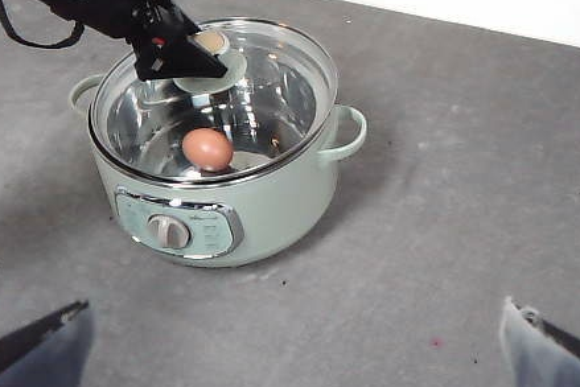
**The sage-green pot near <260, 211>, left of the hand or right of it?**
left

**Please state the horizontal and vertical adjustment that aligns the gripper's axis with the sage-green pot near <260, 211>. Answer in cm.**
4.4 centimetres to the left, 12.9 centimetres down

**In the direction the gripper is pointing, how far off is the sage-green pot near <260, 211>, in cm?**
38.2 centimetres

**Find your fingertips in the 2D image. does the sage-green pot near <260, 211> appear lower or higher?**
higher

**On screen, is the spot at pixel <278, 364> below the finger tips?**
yes

